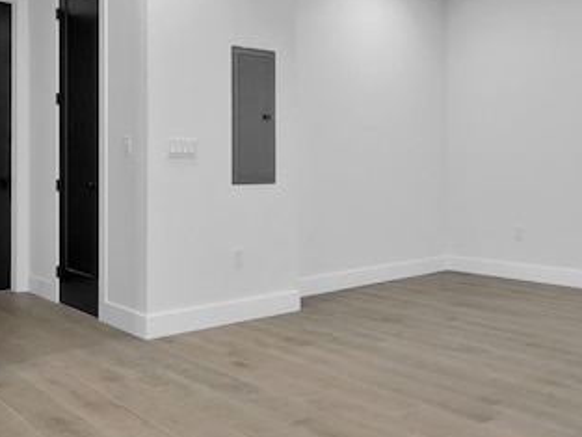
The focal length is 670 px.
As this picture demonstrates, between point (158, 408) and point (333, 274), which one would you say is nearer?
point (158, 408)

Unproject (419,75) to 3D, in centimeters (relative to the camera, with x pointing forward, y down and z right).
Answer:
(661, -142, 126)

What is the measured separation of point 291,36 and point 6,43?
251cm

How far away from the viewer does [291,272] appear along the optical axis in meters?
4.98

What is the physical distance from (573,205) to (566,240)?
0.32 m

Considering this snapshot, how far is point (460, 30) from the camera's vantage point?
267 inches

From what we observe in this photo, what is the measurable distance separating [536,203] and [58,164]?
425 cm

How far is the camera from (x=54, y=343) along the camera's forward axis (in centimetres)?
404

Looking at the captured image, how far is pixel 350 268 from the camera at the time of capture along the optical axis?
603cm

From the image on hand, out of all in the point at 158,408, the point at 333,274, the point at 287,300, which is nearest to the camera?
the point at 158,408

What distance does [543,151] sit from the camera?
6.25 metres

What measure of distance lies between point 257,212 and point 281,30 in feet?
4.43

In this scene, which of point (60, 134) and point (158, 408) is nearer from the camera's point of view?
point (158, 408)

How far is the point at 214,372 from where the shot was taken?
350cm

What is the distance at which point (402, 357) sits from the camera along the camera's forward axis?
3819 mm

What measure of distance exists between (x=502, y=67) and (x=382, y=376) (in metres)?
4.07

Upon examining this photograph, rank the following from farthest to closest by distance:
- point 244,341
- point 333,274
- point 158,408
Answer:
1. point 333,274
2. point 244,341
3. point 158,408

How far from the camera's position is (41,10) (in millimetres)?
5287

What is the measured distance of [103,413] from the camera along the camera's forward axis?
2.89 m

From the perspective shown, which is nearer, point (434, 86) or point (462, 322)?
point (462, 322)

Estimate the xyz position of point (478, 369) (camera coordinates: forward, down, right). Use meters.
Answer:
(3.62, 0.77, 0.97)

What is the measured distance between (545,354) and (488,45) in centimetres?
365

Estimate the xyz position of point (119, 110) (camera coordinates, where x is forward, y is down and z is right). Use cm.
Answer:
(433, -71, -113)
